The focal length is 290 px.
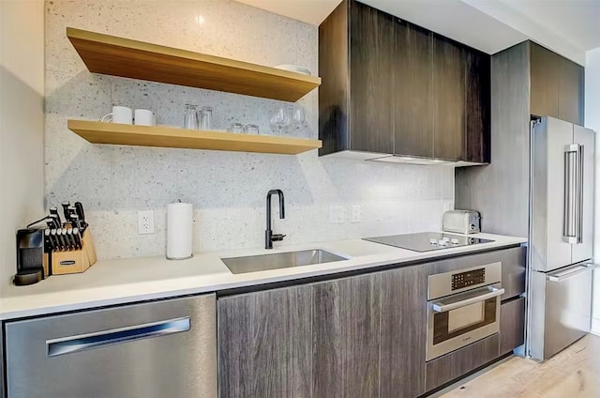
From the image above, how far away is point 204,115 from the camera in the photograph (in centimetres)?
157

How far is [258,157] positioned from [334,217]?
0.68m

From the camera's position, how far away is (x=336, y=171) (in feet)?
6.86

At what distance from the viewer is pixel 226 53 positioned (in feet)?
5.69

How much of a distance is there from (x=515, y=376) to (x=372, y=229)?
4.39ft

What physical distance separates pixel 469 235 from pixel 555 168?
2.50 feet

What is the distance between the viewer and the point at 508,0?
1.96m

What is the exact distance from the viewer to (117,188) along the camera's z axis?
1494 mm

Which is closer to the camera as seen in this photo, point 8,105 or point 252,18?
point 8,105

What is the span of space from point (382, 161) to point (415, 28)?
926 millimetres

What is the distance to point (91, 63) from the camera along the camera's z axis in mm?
1354

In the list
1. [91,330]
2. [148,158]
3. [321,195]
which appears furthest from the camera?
[321,195]

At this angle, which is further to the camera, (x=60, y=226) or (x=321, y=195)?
(x=321, y=195)

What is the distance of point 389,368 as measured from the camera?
60.4 inches

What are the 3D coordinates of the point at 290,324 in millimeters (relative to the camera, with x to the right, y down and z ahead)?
(-42, 538, 1259)

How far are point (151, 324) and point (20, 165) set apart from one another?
2.63 ft

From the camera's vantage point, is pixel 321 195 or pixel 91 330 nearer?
pixel 91 330

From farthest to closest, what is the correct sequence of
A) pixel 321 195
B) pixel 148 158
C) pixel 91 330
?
pixel 321 195
pixel 148 158
pixel 91 330

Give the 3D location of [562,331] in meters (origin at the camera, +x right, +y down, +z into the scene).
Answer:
(2.03, 1.03, 2.26)

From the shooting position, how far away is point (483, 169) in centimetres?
250

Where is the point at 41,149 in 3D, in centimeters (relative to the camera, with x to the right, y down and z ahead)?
(-117, -22, 133)

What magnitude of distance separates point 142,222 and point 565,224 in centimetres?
293

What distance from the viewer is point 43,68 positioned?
134 centimetres
